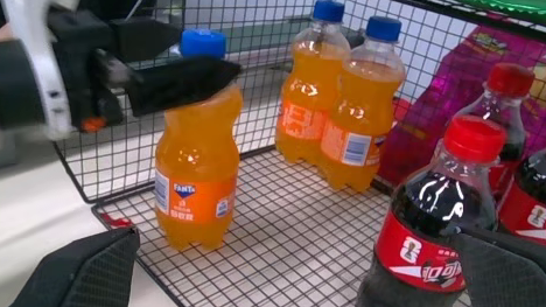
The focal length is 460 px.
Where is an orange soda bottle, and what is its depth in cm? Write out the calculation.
Location: (359, 120)
Edges: (341, 187), (389, 19)
Size in pixels = sqrt((389 - 341)^2 + (187 - 19)^2) = 175 px
Actual size ≈ 16.4 cm
Depth = focal length * actual size / size in pixels = 460 * 16.4 / 175 = 43.1 cm
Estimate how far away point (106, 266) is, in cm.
8.4
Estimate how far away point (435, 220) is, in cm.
26.1
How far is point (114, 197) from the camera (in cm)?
42.6
